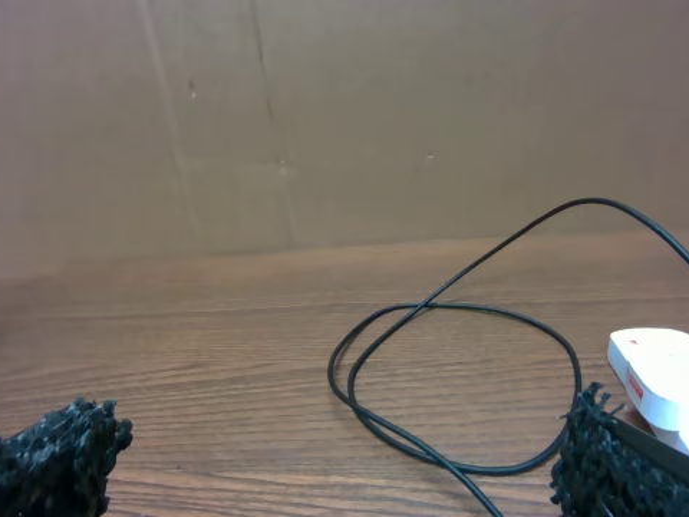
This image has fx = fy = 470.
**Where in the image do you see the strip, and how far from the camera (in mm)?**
x=678, y=376, 275 mm

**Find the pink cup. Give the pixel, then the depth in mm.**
I don't see any pink cup in this image.

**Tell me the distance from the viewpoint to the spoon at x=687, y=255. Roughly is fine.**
I can't find the spoon in this picture.

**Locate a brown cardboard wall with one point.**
x=317, y=117

